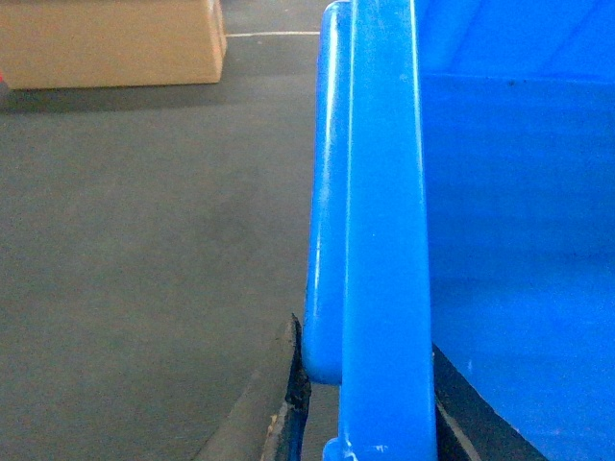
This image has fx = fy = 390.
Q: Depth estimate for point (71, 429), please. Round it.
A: 35cm.
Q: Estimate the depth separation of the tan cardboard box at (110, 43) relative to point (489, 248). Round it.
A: Estimated 47cm.
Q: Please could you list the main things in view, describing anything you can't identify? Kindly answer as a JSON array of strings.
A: ["tan cardboard box", "grey surface", "long glossy blue pieces", "flat blue area", "black gripper parts"]
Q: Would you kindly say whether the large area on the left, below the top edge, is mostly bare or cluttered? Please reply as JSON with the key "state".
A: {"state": "bare"}
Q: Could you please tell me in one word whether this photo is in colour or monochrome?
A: Colour
